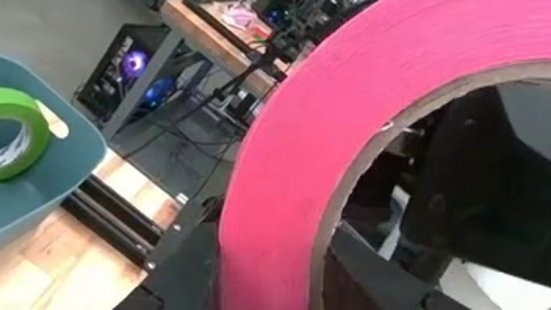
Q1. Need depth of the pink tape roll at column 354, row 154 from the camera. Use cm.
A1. Estimated at 9.3 cm.

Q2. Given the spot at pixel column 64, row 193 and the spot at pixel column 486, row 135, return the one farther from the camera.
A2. Probably the spot at pixel column 64, row 193.

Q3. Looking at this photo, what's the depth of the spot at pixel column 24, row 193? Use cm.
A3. That's 57.0 cm.

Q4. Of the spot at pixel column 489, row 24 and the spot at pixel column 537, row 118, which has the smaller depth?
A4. Looks like the spot at pixel column 489, row 24.

